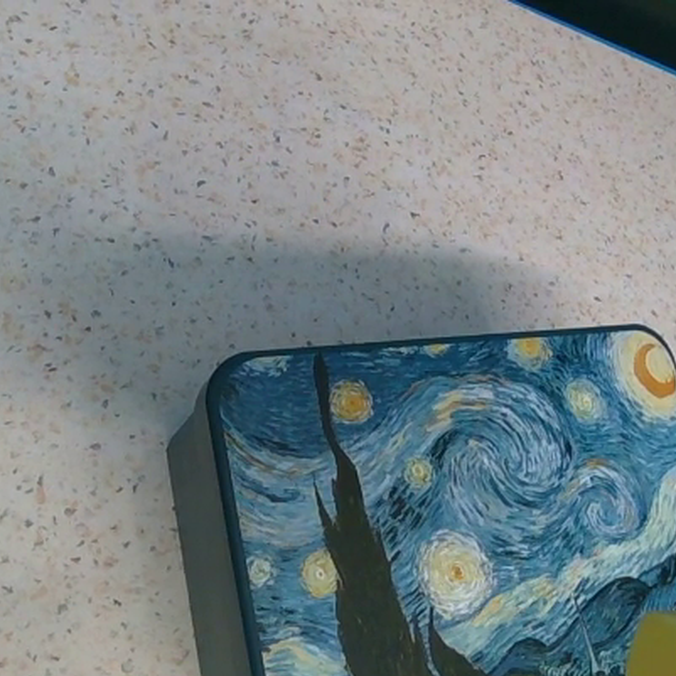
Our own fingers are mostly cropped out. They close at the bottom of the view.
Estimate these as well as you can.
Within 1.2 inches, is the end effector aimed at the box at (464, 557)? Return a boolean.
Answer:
False
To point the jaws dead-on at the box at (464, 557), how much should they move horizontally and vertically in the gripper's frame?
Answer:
Right: 1.7 inches, then down: 1.9 inches
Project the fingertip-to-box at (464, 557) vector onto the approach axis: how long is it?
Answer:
3.0 inches
